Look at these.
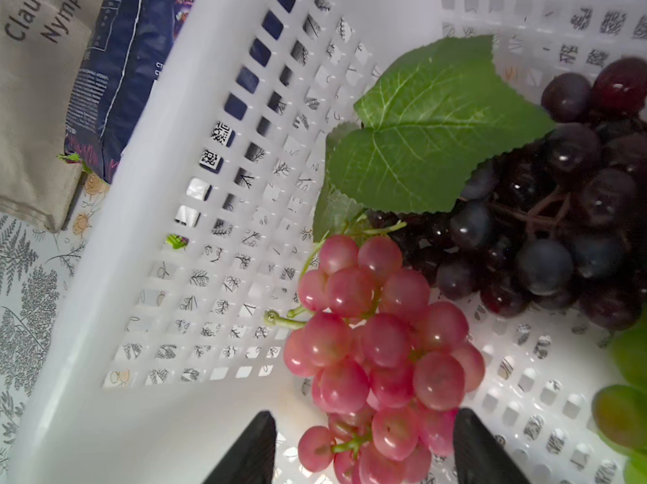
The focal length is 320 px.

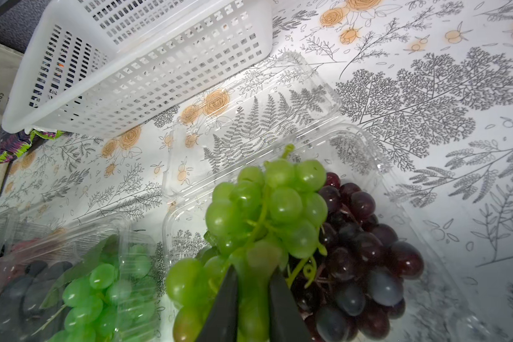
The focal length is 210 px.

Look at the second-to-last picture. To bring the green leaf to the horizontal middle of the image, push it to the left.
